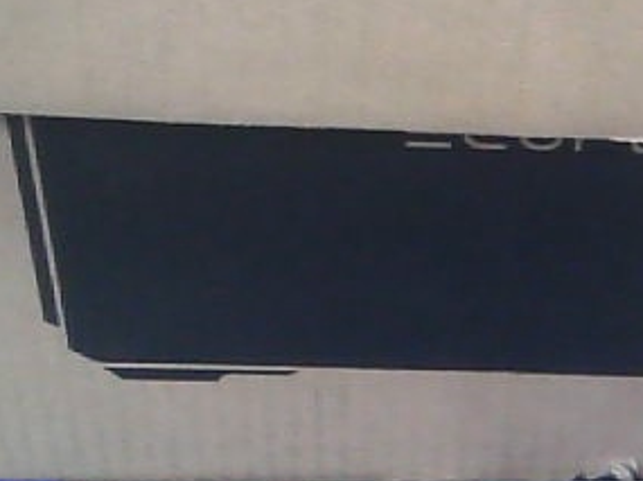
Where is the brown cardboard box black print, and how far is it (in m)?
(271, 132), 0.240 m
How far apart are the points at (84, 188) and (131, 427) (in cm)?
7.2
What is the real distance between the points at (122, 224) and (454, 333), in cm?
8.2
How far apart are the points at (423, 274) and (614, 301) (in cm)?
4.6
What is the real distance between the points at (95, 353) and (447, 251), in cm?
9.1
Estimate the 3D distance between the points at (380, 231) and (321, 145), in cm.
2.6
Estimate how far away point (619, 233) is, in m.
0.253
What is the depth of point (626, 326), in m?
0.267
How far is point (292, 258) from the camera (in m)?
0.257
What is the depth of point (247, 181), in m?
0.246
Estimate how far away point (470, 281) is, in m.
0.260
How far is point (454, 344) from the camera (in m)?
0.271
